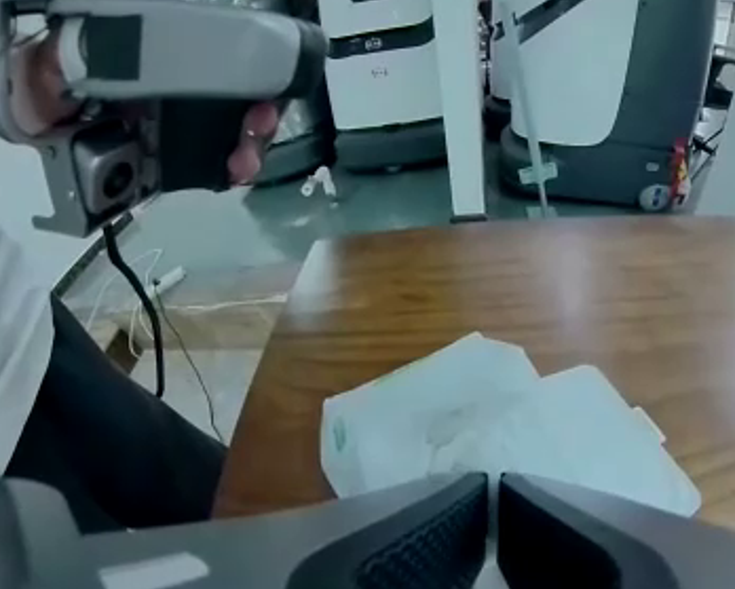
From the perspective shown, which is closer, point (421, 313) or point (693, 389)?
point (693, 389)

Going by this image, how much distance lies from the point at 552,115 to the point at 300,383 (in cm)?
110.5

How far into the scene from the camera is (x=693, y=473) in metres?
0.094

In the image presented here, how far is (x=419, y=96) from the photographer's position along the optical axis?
130.5cm

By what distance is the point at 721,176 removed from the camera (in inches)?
20.13

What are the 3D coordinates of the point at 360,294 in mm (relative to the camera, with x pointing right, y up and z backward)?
(-7, 0, -288)

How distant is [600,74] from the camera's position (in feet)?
2.306

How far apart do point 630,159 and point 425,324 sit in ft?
3.619

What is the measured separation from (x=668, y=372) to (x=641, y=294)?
7.8 centimetres

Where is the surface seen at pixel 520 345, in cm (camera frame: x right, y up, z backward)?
(10.2, -3.5, -19.7)

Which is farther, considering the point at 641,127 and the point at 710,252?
the point at 641,127

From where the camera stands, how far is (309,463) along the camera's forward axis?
0.190 metres

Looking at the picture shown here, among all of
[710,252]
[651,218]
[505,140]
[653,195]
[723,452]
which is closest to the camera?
[723,452]

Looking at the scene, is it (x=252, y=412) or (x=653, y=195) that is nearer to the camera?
(x=252, y=412)

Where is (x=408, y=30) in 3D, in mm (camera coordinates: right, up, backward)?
(81, 1096, -1152)

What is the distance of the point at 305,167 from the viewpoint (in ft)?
5.719

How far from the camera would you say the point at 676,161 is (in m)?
0.707

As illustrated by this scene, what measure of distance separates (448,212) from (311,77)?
1127 millimetres

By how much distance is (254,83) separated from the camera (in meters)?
0.093

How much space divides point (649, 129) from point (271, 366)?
1.225 meters

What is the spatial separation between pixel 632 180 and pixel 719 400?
109.9 centimetres

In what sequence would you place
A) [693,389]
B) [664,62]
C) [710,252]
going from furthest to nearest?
[664,62] → [710,252] → [693,389]

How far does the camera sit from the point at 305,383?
0.776 feet
